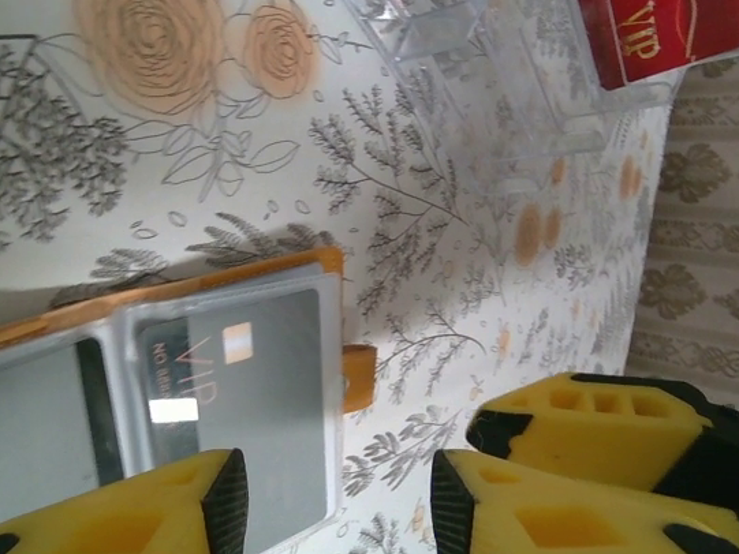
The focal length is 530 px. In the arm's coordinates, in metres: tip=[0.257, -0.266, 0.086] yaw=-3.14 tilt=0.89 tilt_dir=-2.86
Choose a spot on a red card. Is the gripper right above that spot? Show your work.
Red card: pixel (663, 11)
Going straight down, the gripper lands at: (145, 379)
Error right in the image ≈ 0.191 m
Error up in the image ≈ 0.106 m
Image right, in the arm's axes = (cos(yaw), sin(yaw)) = (cos(-3.14), sin(-3.14)) = (-1.000, -0.002)
Image up, in the arm's axes = (-sin(yaw), cos(yaw)) = (0.002, -1.000)
Move = error right · image right + error up · image up = 0.191 · (-1.000, -0.002) + 0.106 · (0.002, -1.000) = (-0.191, -0.106) m
Target = tip + move = (0.257, -0.266) + (-0.191, -0.106) = (0.066, -0.372) m
Length of the move = √((-0.191)² + (-0.106)²) = 0.218 m
Lined up (within 0.02 m)? 0.218 ≥ 0.02, so no
